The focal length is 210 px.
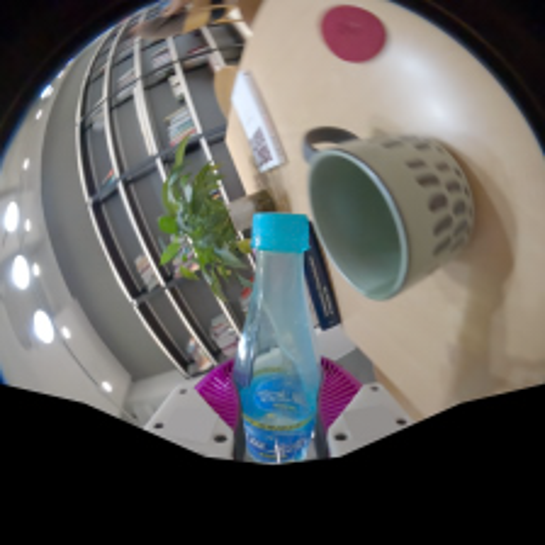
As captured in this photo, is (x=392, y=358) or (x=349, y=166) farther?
(x=392, y=358)

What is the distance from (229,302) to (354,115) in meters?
2.19

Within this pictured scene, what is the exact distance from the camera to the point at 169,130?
4.643 feet

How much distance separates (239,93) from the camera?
1.144 feet

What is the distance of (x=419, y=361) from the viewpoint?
0.21 meters

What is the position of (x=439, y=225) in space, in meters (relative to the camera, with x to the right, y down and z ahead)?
(0.077, -0.022, 0.074)

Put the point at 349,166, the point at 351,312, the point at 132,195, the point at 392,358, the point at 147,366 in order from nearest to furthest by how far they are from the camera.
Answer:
the point at 349,166 < the point at 392,358 < the point at 351,312 < the point at 132,195 < the point at 147,366

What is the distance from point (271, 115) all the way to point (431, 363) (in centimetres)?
47.1

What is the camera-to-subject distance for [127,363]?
2172 mm

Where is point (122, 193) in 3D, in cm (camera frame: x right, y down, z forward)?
(-129.7, -67.5, 138.8)

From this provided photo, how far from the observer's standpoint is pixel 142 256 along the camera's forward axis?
1.72 m

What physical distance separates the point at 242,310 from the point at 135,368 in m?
1.81

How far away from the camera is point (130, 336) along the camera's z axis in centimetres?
208.4

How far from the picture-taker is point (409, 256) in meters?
0.07

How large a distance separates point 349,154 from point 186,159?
6.861ft

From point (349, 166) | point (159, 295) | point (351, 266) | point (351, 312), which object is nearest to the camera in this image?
point (349, 166)

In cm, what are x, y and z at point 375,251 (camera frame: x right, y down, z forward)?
(8.2, -1.6, 15.7)

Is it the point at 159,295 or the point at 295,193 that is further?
the point at 159,295

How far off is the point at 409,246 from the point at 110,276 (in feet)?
8.37

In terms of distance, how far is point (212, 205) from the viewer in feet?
1.87

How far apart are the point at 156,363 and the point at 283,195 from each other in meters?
2.73

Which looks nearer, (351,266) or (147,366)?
(351,266)

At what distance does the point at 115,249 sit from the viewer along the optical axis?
5.552 feet
